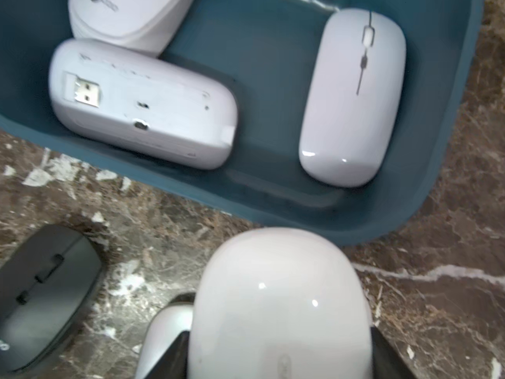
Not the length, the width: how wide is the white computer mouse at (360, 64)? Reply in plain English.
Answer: The width across the white computer mouse at (360, 64) works out to 57 mm.
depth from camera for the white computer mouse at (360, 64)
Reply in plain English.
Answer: The white computer mouse at (360, 64) is at a depth of 163 mm.
